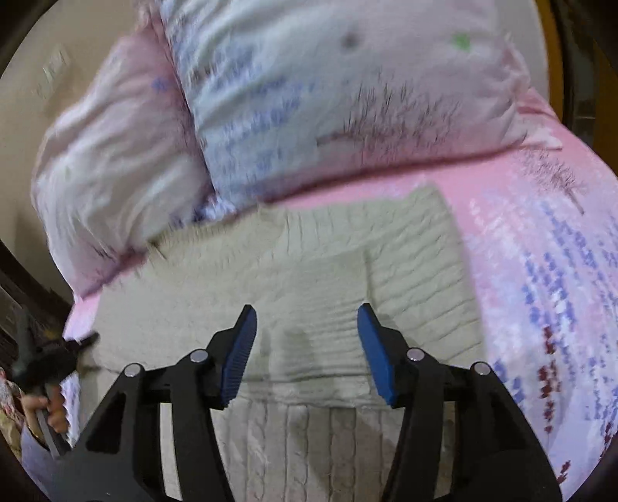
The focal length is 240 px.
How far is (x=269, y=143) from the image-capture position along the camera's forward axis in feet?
0.671

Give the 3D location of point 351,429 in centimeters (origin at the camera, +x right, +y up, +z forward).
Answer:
(2.2, -9.2, 9.7)

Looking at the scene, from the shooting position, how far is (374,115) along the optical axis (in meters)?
0.171

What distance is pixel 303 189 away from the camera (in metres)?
0.247

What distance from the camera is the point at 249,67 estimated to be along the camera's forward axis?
16.1 cm

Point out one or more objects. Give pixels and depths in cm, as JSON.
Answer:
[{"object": "sweater", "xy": [309, 278], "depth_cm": 16.8}]

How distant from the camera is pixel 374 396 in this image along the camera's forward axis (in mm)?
103

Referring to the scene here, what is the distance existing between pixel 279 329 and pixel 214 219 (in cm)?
17.1

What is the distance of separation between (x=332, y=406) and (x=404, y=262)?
9.5 cm

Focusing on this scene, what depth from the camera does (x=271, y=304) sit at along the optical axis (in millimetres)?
166

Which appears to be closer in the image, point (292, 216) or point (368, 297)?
point (368, 297)

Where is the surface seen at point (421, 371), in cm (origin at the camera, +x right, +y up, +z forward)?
(3.7, -3.9, 6.5)

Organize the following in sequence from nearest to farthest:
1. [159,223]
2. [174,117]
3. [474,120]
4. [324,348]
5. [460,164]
[324,348] < [474,120] < [460,164] < [174,117] < [159,223]

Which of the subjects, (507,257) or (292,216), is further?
(292,216)

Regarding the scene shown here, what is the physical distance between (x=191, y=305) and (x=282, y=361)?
115 millimetres

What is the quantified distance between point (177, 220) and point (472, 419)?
329mm

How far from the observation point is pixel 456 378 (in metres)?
0.064

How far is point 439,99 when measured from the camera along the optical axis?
0.149 m
